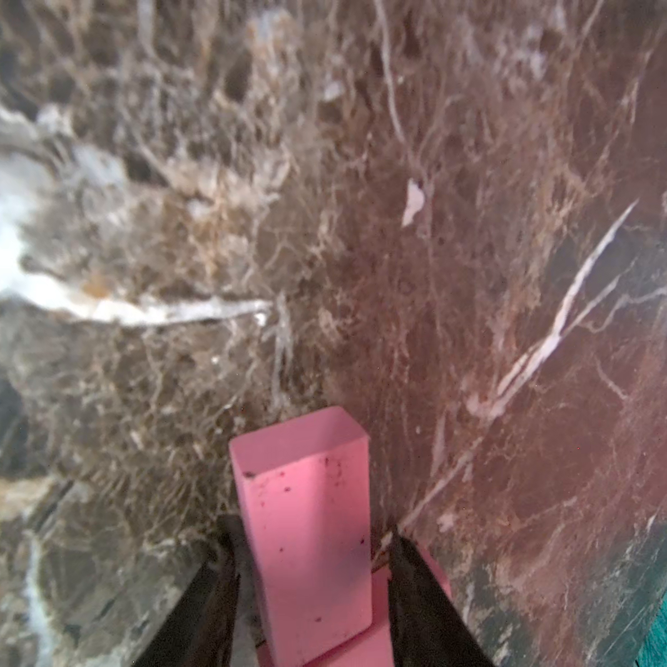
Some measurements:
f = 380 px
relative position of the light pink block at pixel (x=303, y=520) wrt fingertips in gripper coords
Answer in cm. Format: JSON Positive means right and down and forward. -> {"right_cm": -0.2, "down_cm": -2.5, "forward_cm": -1.1}
